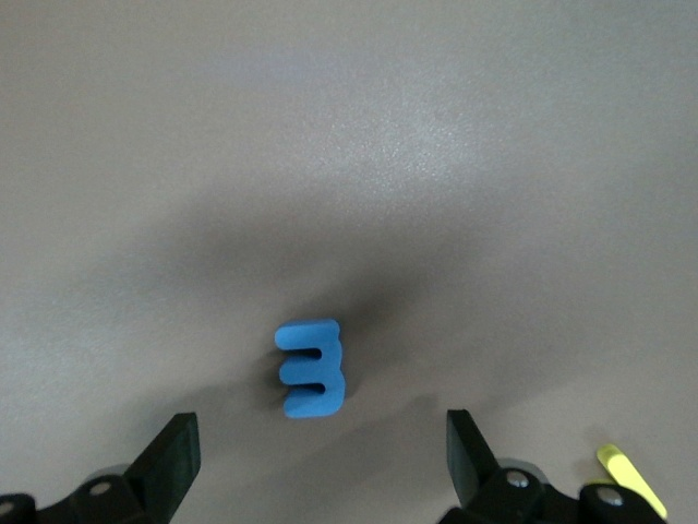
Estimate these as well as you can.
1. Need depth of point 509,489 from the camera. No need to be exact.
Around 100 millimeters.
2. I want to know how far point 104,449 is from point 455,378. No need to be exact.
Around 145 millimeters.
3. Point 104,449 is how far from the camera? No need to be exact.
Around 170 millimeters.
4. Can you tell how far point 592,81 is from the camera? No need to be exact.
Around 148 millimeters.
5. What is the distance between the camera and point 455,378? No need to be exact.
Around 164 millimeters.
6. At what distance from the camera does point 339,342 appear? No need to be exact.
Around 157 millimeters.
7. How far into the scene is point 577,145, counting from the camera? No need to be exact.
Around 151 millimeters.
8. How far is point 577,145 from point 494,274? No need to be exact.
Around 55 millimeters.
